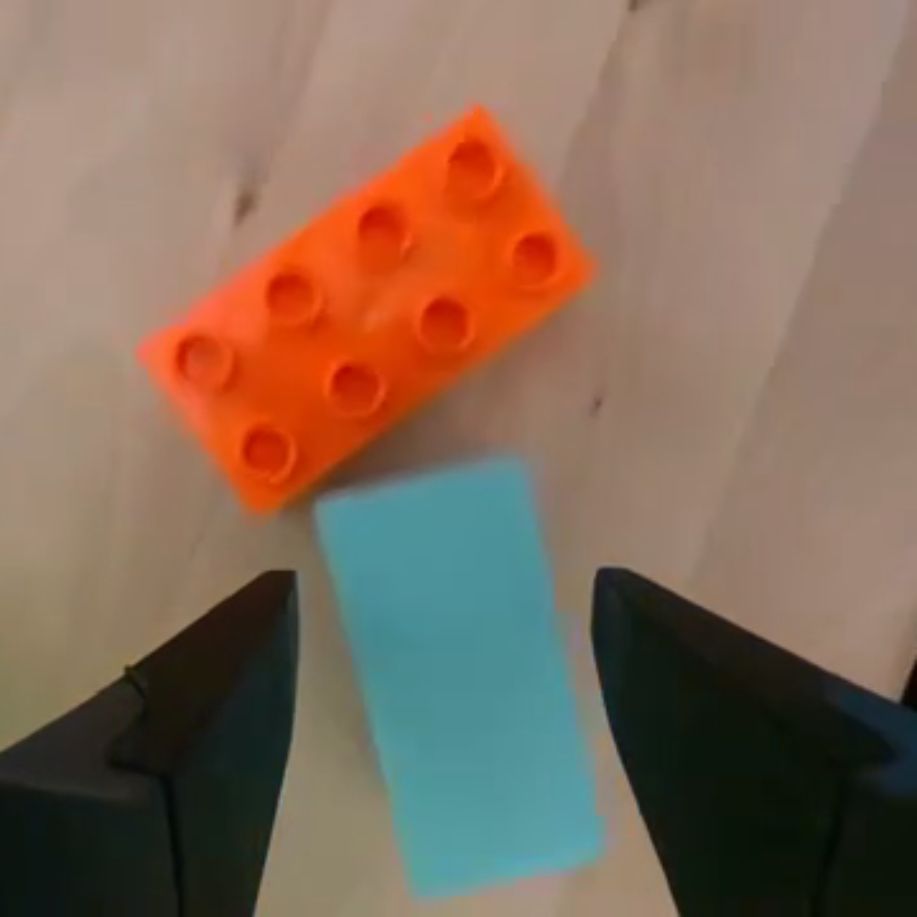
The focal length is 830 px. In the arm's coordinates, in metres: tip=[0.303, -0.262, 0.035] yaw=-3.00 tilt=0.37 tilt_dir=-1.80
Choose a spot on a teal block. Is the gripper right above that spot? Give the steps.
Teal block: at (454, 668)
Going straight down, the gripper lands at: (413, 592)
Error right in the picture ≈ 0.007 m
Error up in the picture ≈ -0.011 m
Picture right, in the arm's axes = (cos(yaw), sin(yaw)) = (cos(-3.00), sin(-3.00)) = (-0.990, -0.141)
Picture up, in the arm's axes = (-sin(yaw), cos(yaw)) = (0.141, -0.990)
Move = error right * picture right + error up * picture up = 0.007 * (-0.990, -0.141) + (-0.011) * (0.141, -0.990) = (-0.008, 0.010) m
Target = tip + move = (0.303, -0.262) + (-0.008, 0.010) = (0.295, -0.252) m
Distance to move = sqrt((-0.008)^2 + 0.010^2) = 0.013 m
Lined up (within 0.02 m)? 0.013 < 0.02, so yes
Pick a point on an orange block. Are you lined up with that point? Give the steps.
Orange block: at (370, 306)
Going straight down, the gripper lands at: (413, 592)
Error right in the picture ≈ -0.006 m
Error up in the picture ≈ 0.042 m
Picture right, in the arm's axes = (cos(yaw), sin(yaw)) = (cos(-3.00), sin(-3.00)) = (-0.990, -0.141)
Picture up, in the arm's axes = (-sin(yaw), cos(yaw)) = (0.141, -0.990)
Move = error right * picture right + error up * picture up = -0.006 * (-0.990, -0.141) + 0.042 * (0.141, -0.990) = (0.012, -0.041) m
Target = tip + move = (0.303, -0.262) + (0.012, -0.041) = (0.315, -0.303) m
Distance to move = sqrt(0.012^2 + (-0.041)^2) = 0.043 m
Lined up (within 0.02 m)? 0.043 >= 0.02, so no
